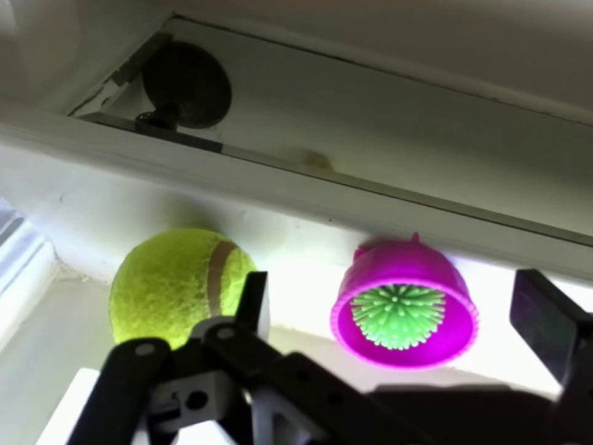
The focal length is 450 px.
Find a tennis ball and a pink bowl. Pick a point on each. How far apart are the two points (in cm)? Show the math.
Tennis ball: pixel (177, 286), depth ≈ 16.6 cm
Pink bowl: pixel (399, 261), depth ≈ 18.2 cm
Gap in the image plane ≈ 8.5 cm
Depth gap = 18.2 - 16.6 = 1.6 cm
Straight-line distance = √(gap in the image plane² + depth gap²) = √(8.5² + 1.6²) = 8.6 cm
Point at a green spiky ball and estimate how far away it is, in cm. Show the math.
Position in the image: (396, 309)
Opposite edges: (353, 317), (443, 317)
Size in the image = 443 - 353 = 90 px
Physical size ≈ 3.8 cm
Distance = focal length · physical size / size in the image = 450 · 3.8 / 90 = 19.0 cm
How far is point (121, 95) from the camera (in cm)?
36.3
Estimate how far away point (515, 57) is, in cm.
41.6
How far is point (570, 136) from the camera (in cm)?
45.6
